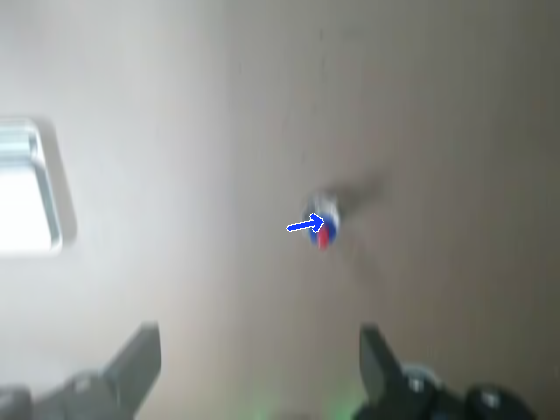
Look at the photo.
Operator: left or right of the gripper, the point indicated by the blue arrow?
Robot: right
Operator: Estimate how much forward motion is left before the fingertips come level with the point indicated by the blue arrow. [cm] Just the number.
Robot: 27.8
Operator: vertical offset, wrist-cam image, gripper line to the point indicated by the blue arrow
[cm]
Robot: up 1.0
